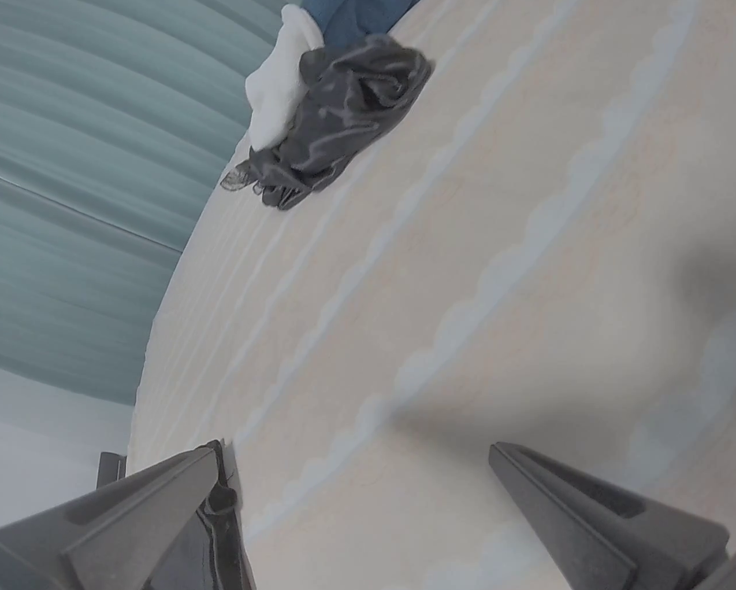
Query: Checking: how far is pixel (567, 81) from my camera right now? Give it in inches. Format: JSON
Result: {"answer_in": 4.4}
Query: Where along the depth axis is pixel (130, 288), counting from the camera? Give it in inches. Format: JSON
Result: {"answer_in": 59.8}
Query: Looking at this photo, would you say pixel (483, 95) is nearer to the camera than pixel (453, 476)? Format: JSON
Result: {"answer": false}
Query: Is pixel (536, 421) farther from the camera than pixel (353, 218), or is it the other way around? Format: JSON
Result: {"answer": "pixel (353, 218)"}
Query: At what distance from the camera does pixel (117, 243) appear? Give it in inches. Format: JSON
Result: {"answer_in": 52.6}
